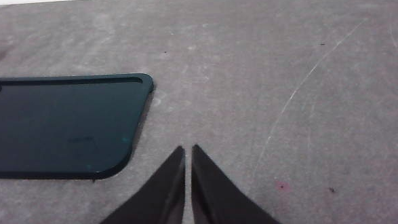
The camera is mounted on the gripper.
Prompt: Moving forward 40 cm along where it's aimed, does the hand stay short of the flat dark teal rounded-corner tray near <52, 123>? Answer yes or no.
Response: No.

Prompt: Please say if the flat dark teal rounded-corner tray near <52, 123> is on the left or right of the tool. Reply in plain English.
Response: Left, judging by the image.

